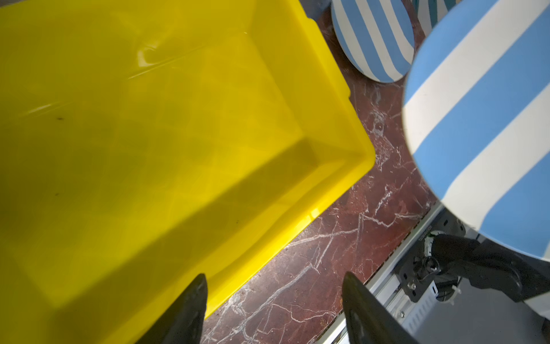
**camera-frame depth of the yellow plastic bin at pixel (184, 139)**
Around 238 mm.

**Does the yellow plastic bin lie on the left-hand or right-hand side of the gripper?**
Left.

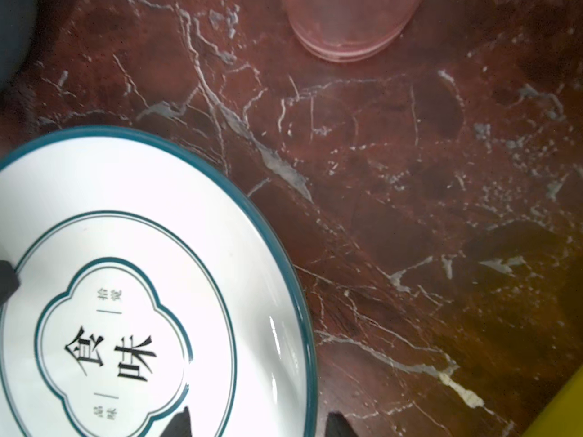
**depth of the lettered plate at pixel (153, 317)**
Around 151 mm.

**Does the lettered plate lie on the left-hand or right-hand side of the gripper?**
Left.

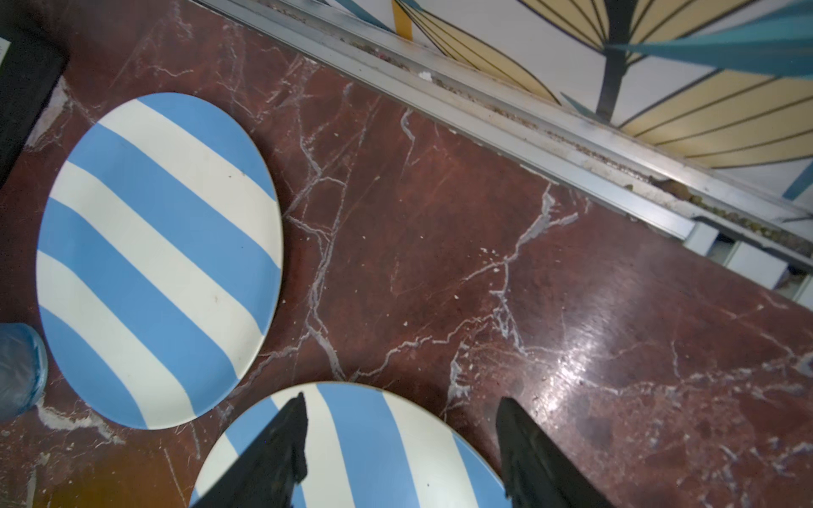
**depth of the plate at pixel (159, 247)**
Around 195 mm.

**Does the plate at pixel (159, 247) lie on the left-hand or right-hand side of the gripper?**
Left.

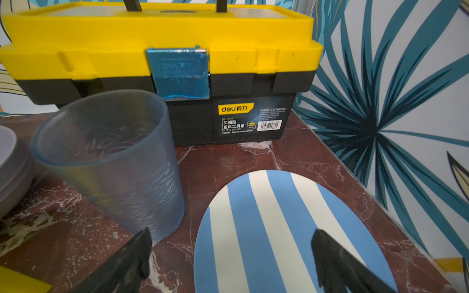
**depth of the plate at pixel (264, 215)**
Around 215 mm.

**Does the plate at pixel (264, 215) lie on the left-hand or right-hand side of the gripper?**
Right.

